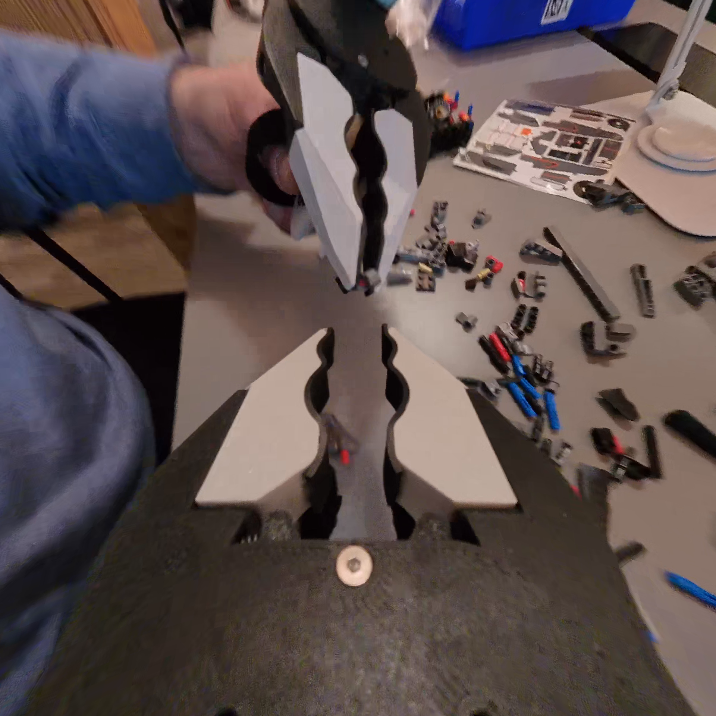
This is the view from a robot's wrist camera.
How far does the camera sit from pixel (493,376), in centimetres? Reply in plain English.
From where the picture was taken, pixel (493,376) is about 21.3cm away.
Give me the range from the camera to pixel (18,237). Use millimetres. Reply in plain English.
The camera sees pixel (18,237) at a depth of 1565mm.
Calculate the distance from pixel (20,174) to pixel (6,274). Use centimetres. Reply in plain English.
In the real scene, pixel (20,174) and pixel (6,274) are separated by 188.3cm, point to point.
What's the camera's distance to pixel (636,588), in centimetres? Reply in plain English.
Seen from the camera, pixel (636,588) lies at a depth of 15.2cm.
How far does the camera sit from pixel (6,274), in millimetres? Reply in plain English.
From the lens, pixel (6,274) is about 1446mm away.
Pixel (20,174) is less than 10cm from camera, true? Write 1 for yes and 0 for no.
0
